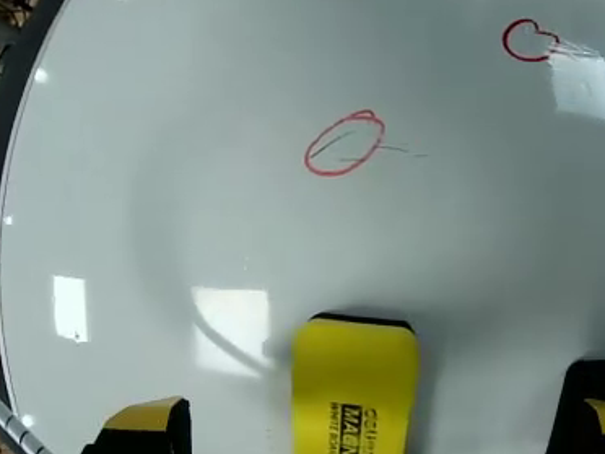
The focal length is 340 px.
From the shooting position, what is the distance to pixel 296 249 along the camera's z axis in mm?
160

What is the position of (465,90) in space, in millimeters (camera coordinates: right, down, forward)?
(77, -70, 147)

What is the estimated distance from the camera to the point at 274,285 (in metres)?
0.161

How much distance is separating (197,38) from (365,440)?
241mm

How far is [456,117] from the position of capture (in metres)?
0.147

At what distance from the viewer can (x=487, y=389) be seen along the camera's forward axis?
0.425 ft

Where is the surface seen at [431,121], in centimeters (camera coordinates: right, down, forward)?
(5.9, -5.2, 15.0)

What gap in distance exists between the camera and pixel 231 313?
166 millimetres

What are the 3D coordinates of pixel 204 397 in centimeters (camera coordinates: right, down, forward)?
(-5.9, 9.0, 16.7)

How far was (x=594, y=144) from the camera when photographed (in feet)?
0.411

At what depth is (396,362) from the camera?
0.387 feet

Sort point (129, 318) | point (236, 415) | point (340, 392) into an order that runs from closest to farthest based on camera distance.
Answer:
point (340, 392)
point (236, 415)
point (129, 318)

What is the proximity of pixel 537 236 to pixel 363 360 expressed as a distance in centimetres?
9.8

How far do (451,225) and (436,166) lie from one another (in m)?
0.028

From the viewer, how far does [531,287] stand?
129 millimetres

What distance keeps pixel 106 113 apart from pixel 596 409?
29.9 cm

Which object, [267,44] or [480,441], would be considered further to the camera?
[267,44]

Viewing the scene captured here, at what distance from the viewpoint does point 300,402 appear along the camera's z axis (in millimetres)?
127

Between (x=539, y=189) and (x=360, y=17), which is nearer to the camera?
(x=539, y=189)

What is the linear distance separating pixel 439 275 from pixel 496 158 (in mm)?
62

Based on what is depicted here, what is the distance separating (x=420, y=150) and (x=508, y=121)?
4.8 cm

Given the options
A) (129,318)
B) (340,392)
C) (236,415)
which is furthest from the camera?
(129,318)

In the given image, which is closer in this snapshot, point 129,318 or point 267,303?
point 267,303
